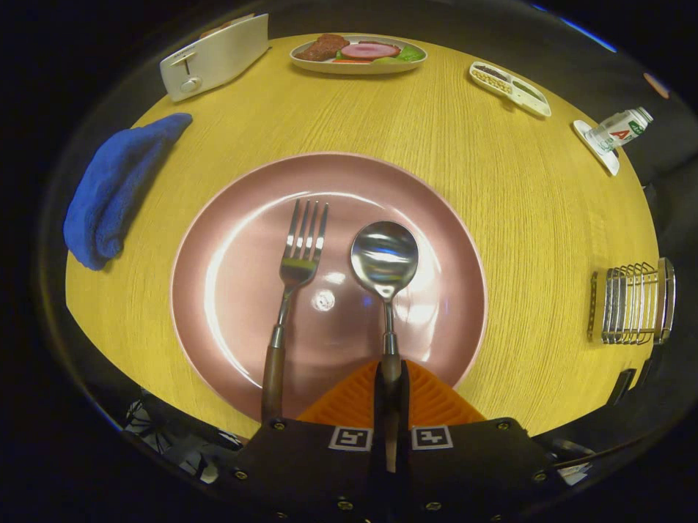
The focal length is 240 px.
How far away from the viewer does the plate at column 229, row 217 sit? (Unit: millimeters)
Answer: Its depth is about 151 mm.
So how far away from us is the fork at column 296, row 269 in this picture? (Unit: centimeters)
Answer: 15.4 cm, roughly.
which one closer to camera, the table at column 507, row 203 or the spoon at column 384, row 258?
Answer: That would be the spoon.
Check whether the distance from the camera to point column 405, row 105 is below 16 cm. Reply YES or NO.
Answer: NO
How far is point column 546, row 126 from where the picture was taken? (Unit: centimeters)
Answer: I'd estimate 21.9 cm.
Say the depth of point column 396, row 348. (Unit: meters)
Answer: It's about 0.132 m away.
